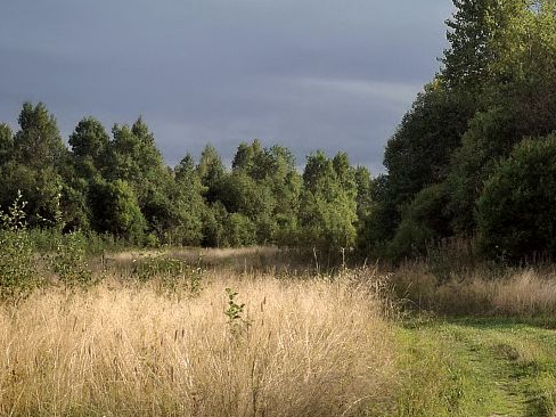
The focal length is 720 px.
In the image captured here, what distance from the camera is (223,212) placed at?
199ft

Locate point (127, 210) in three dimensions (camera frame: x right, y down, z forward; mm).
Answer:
(-9437, 89, 45847)

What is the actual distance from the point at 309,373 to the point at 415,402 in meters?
1.48

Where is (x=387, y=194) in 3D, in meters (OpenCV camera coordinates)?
(5.48, -0.71, 35.25)

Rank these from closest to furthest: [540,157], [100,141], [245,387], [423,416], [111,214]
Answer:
[245,387], [423,416], [540,157], [111,214], [100,141]

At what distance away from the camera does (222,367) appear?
5882mm

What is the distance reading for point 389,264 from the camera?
25.3m

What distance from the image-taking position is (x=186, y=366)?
5689 millimetres

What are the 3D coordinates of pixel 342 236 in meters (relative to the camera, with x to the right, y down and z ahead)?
(3.44, 1.48, 37.89)

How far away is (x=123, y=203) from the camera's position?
150 ft

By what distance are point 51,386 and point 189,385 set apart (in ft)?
3.60

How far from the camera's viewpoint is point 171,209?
2088 inches

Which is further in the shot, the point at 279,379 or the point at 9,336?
the point at 9,336

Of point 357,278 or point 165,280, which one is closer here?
point 165,280

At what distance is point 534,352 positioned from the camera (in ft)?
32.1

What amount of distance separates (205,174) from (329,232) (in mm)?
35180

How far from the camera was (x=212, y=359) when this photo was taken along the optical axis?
6030mm

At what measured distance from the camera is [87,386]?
5761 millimetres

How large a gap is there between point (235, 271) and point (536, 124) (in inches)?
583

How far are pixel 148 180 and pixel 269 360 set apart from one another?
156ft

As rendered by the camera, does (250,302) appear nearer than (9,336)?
No

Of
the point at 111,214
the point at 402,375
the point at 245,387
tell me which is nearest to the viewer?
the point at 245,387

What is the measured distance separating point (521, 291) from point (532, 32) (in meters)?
16.5
